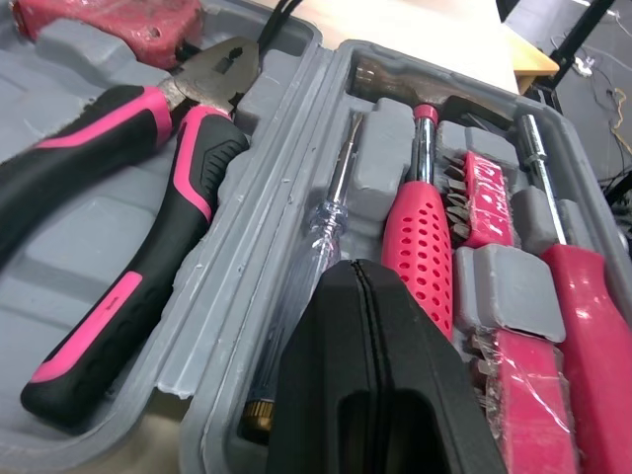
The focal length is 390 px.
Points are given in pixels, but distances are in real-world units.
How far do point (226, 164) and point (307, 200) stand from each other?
0.029 meters

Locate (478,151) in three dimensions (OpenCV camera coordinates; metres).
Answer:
(0.070, -0.039, 0.171)

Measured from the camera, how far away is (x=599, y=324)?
0.401ft

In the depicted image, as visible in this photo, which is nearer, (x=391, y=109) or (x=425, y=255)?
(x=425, y=255)

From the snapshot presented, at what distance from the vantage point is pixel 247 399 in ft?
0.287

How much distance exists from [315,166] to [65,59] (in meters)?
0.099

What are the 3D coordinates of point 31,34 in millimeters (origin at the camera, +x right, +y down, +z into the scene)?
(-114, -81, 150)

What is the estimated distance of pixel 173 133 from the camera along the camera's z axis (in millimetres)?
139

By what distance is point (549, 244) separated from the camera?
0.147 metres

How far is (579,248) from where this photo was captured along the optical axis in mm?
142

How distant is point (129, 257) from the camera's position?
0.106 meters

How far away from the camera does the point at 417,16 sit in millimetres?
293

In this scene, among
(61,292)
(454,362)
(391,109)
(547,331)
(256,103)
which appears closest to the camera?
(454,362)

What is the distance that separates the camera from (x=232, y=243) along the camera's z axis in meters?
0.099

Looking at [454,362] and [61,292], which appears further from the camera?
[61,292]

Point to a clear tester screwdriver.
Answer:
(316,238)

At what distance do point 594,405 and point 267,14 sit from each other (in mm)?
207
